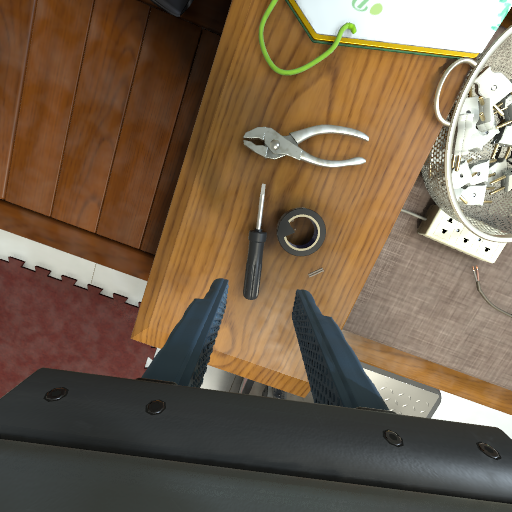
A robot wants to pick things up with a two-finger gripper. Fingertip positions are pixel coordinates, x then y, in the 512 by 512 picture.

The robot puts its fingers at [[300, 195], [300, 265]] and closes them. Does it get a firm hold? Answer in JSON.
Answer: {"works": true}

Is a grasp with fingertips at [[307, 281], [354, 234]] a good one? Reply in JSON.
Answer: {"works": false, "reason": "misses"}

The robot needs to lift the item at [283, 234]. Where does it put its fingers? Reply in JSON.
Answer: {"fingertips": [[277, 256], [322, 205]]}

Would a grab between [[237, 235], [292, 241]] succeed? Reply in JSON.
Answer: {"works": false, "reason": "blocked"}

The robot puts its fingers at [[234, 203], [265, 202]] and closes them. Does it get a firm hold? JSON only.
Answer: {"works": false, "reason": "off_balance"}

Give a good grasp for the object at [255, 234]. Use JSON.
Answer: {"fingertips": [[241, 249], [269, 254]]}

